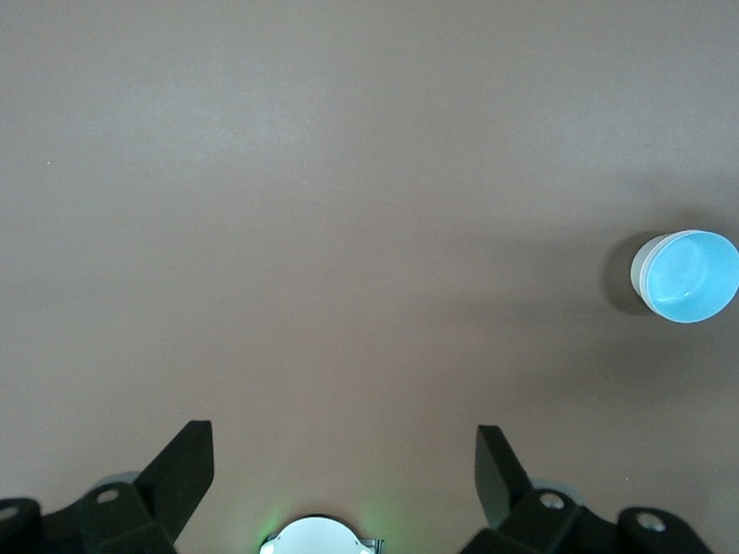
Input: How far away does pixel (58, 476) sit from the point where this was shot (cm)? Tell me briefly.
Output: Pixel (58, 476) has a depth from the camera of 70.0 centimetres.
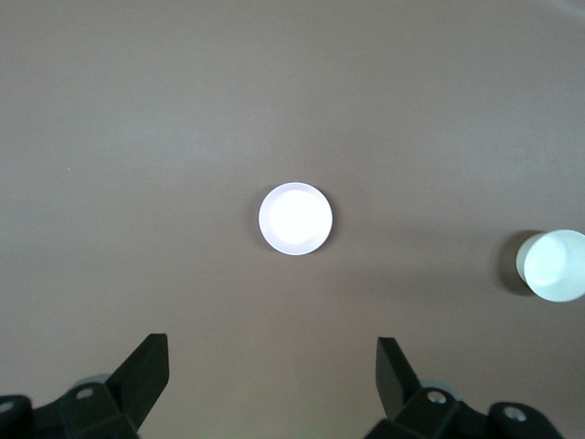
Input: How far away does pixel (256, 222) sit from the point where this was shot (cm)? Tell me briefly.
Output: Pixel (256, 222) has a depth from the camera of 62.7 centimetres.
